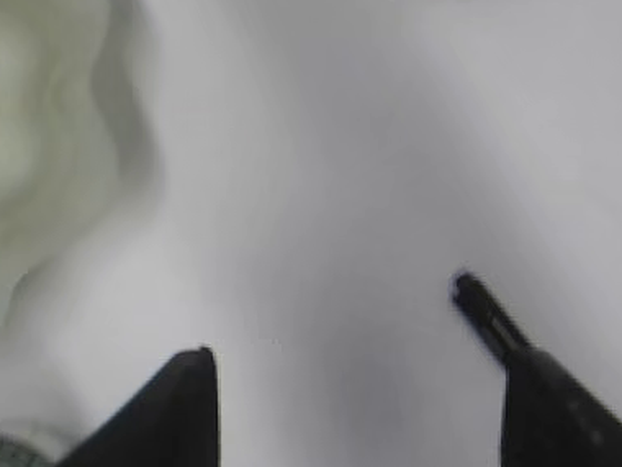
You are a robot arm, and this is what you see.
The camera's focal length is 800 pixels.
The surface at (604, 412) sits 98 mm from the camera.
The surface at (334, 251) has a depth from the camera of 323 mm.
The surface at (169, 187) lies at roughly 321 mm from the camera.
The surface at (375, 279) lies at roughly 323 mm from the camera.
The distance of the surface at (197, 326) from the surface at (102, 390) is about 44 mm.
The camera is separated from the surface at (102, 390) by 322 mm.
